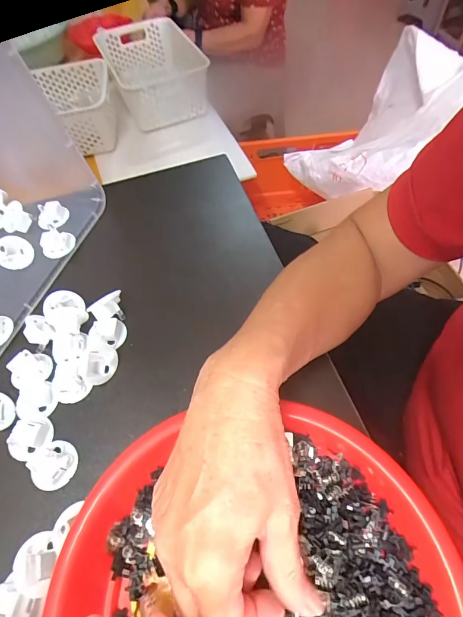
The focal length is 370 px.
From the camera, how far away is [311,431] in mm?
251

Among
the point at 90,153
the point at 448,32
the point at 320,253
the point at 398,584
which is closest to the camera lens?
the point at 398,584

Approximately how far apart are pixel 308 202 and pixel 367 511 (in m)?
1.374

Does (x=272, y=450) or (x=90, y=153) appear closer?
(x=272, y=450)

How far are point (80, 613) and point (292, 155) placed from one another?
971 mm

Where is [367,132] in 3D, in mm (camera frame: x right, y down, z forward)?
(384, -500, 1034)

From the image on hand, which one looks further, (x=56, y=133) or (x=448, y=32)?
(x=448, y=32)

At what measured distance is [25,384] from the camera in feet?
0.971

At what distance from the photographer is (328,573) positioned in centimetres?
21.3

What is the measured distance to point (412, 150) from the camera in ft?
2.669

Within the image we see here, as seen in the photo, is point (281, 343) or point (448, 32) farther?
point (448, 32)

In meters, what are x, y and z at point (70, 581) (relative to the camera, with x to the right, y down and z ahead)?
(-0.095, 0.162, 0.216)

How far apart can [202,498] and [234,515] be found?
1.7 cm

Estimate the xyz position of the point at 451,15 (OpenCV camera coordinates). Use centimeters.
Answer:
(116.0, -154.5, 192.6)

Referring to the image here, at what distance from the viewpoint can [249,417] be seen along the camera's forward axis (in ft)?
0.608

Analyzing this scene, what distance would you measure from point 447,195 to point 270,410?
0.610 feet

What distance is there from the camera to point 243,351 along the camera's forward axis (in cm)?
21.0

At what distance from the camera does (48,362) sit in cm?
31.0

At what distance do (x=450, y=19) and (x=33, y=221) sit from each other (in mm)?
2449

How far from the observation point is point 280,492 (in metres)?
0.182

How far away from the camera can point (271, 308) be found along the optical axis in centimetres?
24.5

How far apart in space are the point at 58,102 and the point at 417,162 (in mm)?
912

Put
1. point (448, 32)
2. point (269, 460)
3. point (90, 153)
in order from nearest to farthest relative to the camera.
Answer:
1. point (269, 460)
2. point (90, 153)
3. point (448, 32)
